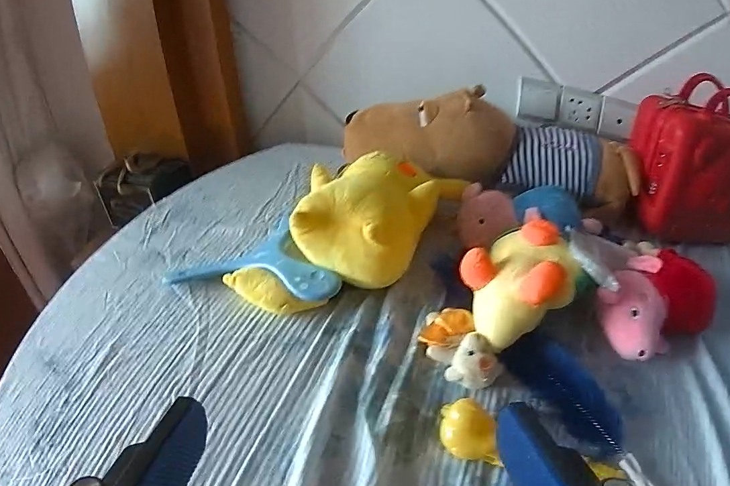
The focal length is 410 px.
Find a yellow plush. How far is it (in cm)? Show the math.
Position in the image: (361, 221)
Edge pixels: (310, 190), (417, 242)
Apparent size = √((417 - 310)² + (242 - 190)²) = 119 px
True size ≈ 14.1 cm
Distance from the camera = focal length × true size / apparent size = 410 × 14.1 / 119 = 48.6 cm
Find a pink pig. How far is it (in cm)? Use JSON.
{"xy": [488, 214], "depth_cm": 52.3}
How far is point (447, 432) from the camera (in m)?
0.347
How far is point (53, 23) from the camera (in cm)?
91.0
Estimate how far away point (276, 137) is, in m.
0.966
